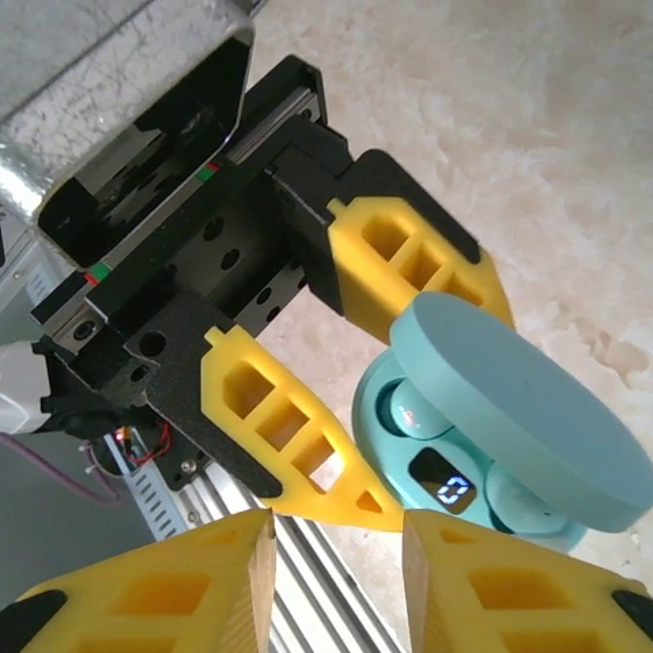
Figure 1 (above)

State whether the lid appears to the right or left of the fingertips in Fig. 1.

right

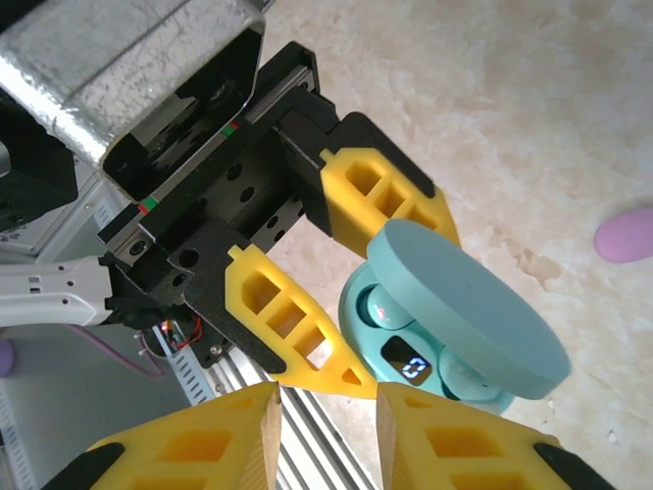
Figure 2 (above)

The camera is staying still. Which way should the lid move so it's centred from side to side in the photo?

left

